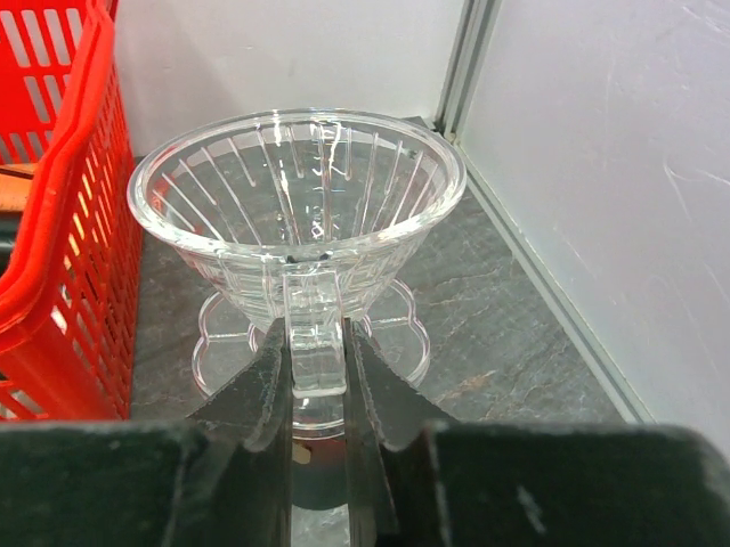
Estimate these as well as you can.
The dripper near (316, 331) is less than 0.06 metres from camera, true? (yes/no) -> no
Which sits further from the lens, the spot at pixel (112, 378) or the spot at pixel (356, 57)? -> the spot at pixel (356, 57)
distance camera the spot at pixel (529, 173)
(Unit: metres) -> roughly 0.560 metres
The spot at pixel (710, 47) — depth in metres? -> roughly 0.352 metres
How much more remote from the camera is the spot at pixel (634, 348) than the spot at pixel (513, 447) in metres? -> roughly 0.434 metres
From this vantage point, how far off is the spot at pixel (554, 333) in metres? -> roughly 0.471 metres
